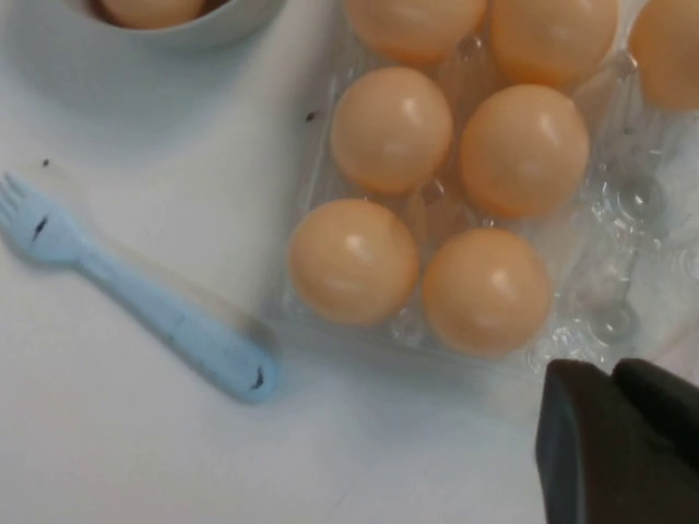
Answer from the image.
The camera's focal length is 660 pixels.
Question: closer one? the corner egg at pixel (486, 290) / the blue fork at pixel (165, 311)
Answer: the corner egg

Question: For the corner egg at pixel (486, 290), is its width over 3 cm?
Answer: yes

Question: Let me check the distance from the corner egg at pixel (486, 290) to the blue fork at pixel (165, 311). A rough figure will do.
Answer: 0.16 m

